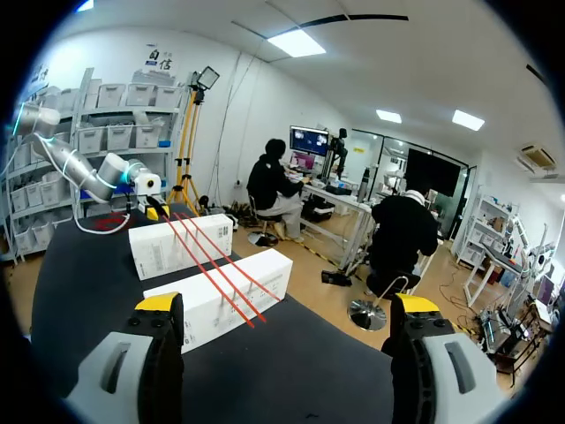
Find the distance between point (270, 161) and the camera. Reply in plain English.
The estimated depth of point (270, 161) from the camera is 184.8 cm.
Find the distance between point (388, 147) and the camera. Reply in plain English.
The estimated depth of point (388, 147) from the camera is 504.4 cm.
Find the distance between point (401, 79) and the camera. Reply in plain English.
The estimated depth of point (401, 79) from the camera is 179.4 cm.
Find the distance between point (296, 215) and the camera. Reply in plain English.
The estimated depth of point (296, 215) from the camera is 210.6 cm.
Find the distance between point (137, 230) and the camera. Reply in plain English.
The estimated depth of point (137, 230) from the camera is 32.3 cm.
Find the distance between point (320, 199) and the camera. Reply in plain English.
The estimated depth of point (320, 199) from the camera is 334.1 cm.
